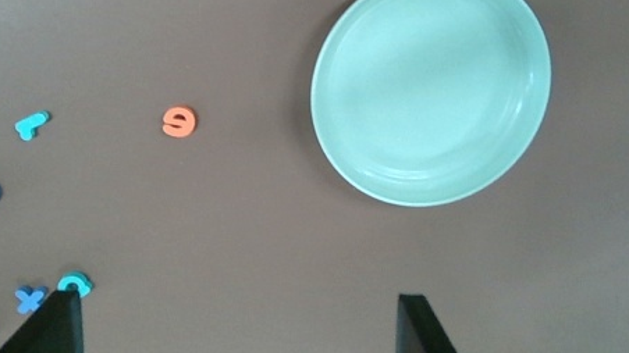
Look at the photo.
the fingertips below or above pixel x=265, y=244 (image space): Below.
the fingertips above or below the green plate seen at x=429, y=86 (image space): Below.
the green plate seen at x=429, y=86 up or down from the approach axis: Up.
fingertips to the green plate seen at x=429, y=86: 32.6 cm.
